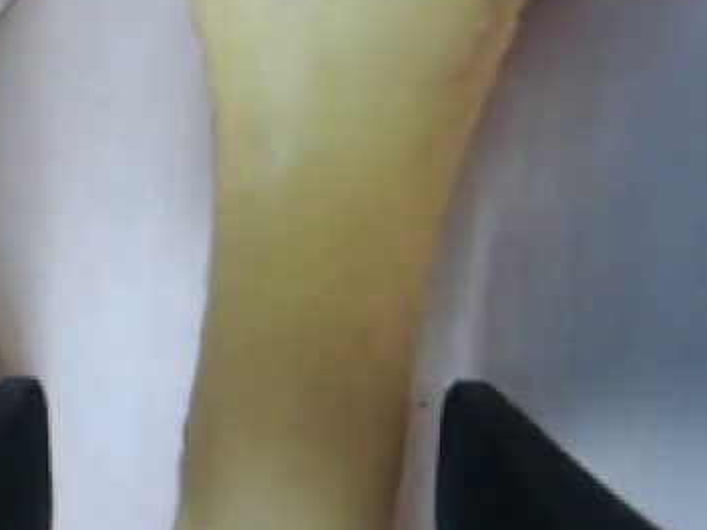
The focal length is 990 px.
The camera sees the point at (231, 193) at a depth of 10.4 cm.
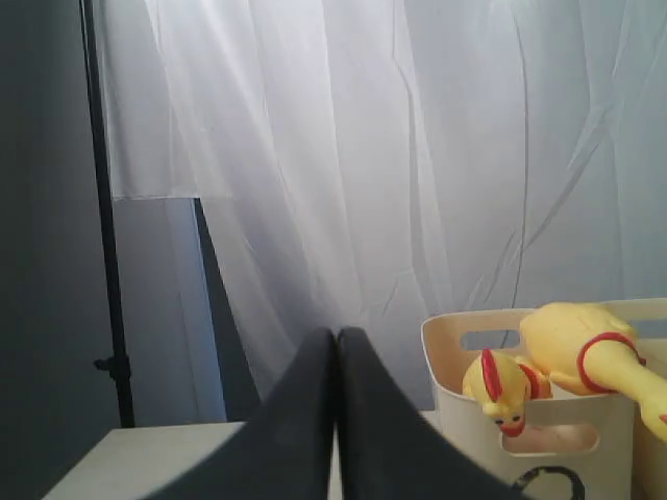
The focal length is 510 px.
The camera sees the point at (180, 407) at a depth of 113.1 cm.
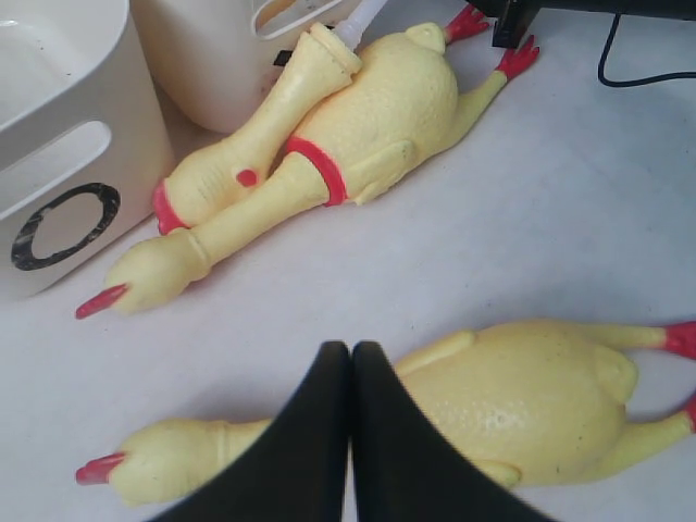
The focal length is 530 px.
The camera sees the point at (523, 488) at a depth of 30.5 cm.
